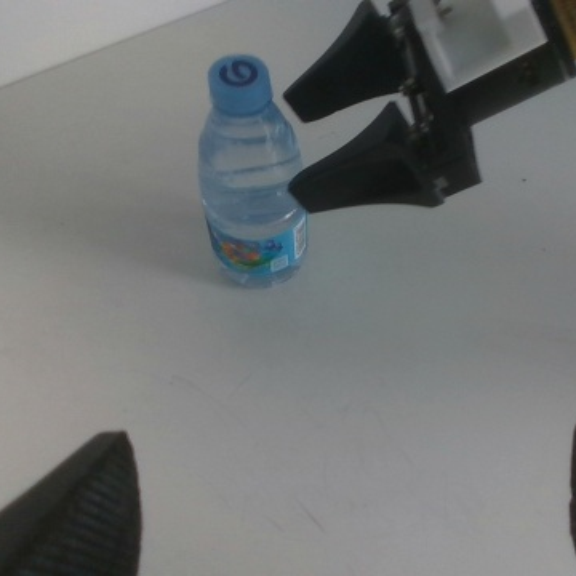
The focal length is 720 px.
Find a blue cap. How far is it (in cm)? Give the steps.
Position in the image: (237, 74)
Endpoints: (208, 84), (269, 84)
Apparent size = 269 − 208 = 61 px
True size ≈ 3.1 cm
Depth = focal length × true size ÷ apparent size = 720 × 3.1 ÷ 61 = 36.6 cm
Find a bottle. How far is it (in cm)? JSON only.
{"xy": [248, 151], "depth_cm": 40.0}
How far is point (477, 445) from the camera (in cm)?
39.9
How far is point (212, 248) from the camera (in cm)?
50.0
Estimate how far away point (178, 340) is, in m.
0.449
